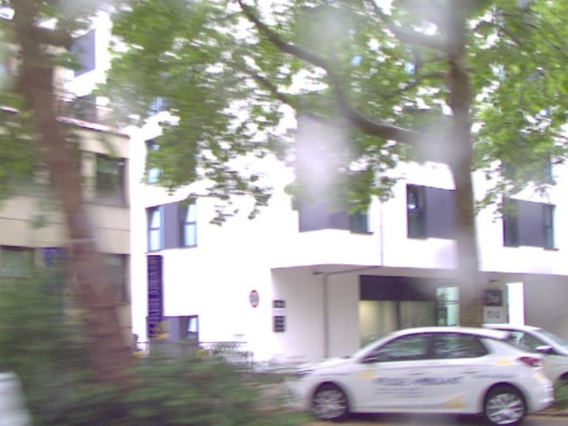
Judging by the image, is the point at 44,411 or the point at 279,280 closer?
the point at 44,411

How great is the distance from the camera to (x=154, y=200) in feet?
117

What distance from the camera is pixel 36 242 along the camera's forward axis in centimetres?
826

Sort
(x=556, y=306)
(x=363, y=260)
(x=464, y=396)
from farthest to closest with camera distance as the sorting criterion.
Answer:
1. (x=556, y=306)
2. (x=363, y=260)
3. (x=464, y=396)

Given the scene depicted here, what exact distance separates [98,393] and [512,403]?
6573 millimetres

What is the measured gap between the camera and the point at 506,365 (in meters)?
11.8

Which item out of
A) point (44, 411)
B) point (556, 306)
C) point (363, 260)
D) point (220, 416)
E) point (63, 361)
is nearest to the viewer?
point (220, 416)

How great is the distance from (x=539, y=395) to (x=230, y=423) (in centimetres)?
598

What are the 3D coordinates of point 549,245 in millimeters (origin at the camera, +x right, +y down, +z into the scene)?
(12137, 1555, 38507)

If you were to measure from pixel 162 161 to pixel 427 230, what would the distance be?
48.6 feet

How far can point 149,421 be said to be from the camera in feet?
25.2

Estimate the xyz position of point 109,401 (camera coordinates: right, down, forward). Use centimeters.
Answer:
(-180, 188, 788)

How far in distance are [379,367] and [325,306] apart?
2067 centimetres

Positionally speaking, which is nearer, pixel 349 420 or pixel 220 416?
pixel 220 416

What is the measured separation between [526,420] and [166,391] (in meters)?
6.47

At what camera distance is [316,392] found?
12.4 metres

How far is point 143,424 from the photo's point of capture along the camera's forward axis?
7743mm

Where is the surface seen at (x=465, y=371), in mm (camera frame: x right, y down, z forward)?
(2648, 2269, 11888)

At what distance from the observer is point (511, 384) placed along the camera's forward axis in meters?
12.0

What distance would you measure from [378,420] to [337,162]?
417 inches

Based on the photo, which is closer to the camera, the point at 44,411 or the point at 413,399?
the point at 44,411

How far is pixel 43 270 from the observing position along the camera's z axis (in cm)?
940

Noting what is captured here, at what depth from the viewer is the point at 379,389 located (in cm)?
1212
